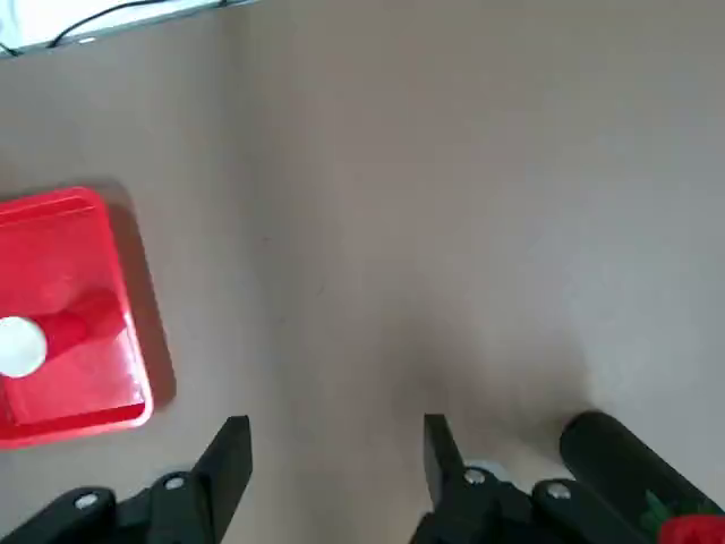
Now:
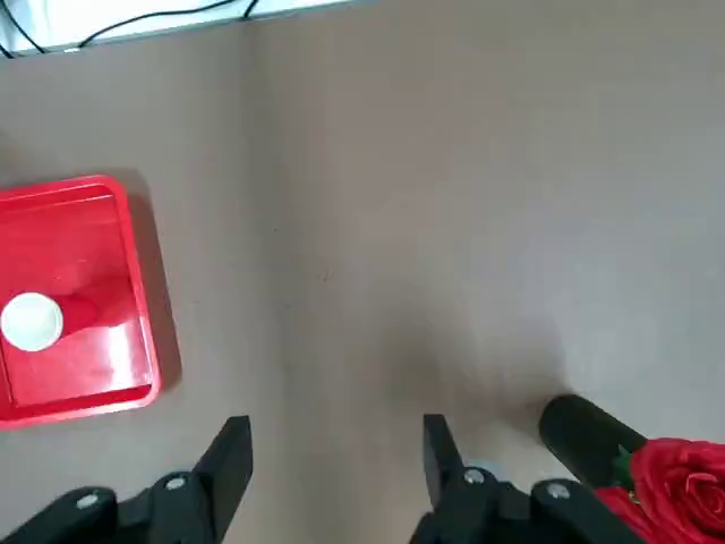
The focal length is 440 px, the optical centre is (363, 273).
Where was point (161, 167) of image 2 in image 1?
[143, 174]
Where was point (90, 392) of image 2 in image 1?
[86, 411]
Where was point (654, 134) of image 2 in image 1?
[696, 114]
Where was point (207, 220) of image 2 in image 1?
[194, 229]
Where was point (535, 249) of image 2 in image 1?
[554, 252]
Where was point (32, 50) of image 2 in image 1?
[2, 53]
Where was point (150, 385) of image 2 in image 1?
[144, 404]
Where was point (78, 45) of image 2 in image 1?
[50, 45]
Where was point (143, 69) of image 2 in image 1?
[118, 68]
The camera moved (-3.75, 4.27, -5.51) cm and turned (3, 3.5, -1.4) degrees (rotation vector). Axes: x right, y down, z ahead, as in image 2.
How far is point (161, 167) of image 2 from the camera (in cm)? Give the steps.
In image 1: (143, 174)
Lens distortion: small
Corrected for the turn = (143, 174) rotated by (-3, -3.5, 1.4) degrees = (113, 189)
Parallax in x = 113 - 161 = -48 px
Pixels from centre = 113 - 363 = -250 px
Depth = (focal length * move right - pixels from centre * move ahead) / parallax = (440 * (-3.75) - (-250) * (-5.51)) / (-48) = (-1650 - 1377.5) / (-48) = -3027.5 / (-48) = 63.1 cm
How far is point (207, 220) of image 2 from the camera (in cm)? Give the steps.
In image 1: (194, 229)
Lens distortion: small
Corrected for the turn = (194, 229) rotated by (-3, -3.5, 1.4) degrees = (164, 247)
Parallax in x = 164 - 207 = -43 px
Pixels from centre = 164 - 363 = -199 px
Depth = (focal length * move right - pixels from centre * move ahead) / parallax = (440 * (-3.75) - (-199) * (-5.51)) / (-43) = (-1650 - 1096.49) / (-43) = -2746.49 / (-43) = 63.9 cm
